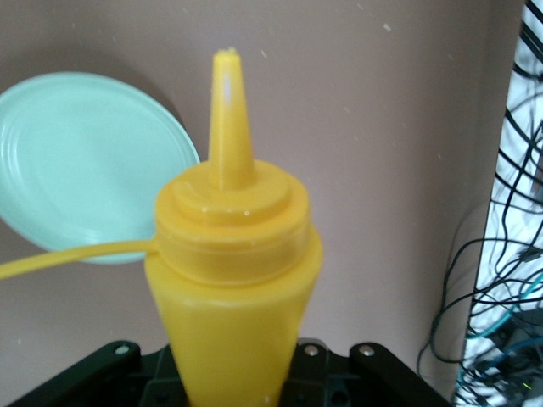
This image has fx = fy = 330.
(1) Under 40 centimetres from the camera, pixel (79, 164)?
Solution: yes
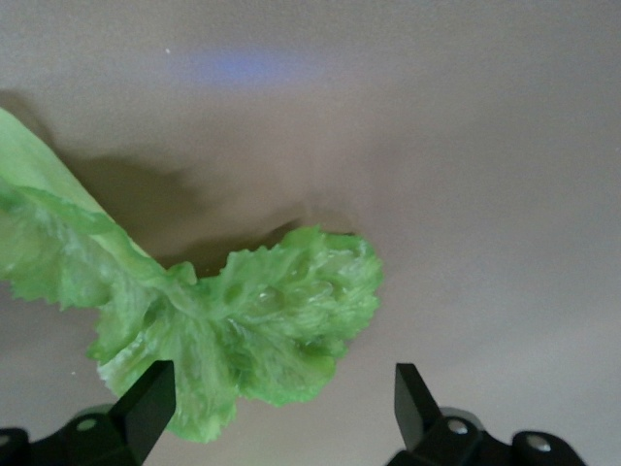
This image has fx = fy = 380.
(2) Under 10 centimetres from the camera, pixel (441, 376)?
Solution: no
